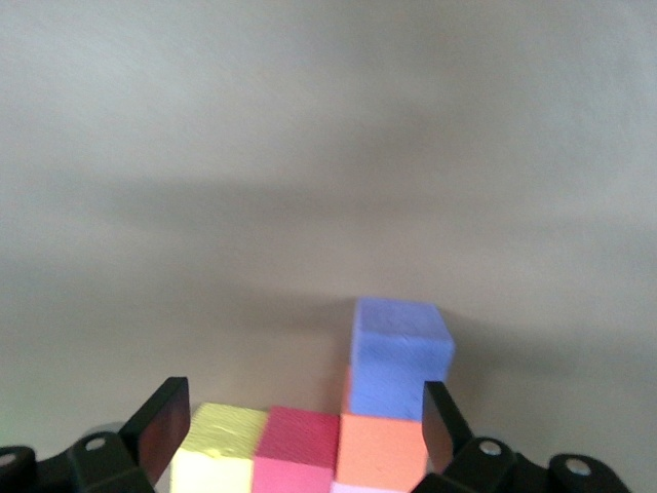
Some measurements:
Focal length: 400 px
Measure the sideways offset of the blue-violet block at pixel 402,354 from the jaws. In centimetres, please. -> For the blue-violet block at pixel 402,354: 5.4 centimetres right.
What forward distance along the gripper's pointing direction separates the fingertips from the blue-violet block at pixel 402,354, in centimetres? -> Roughly 8.2 centimetres.
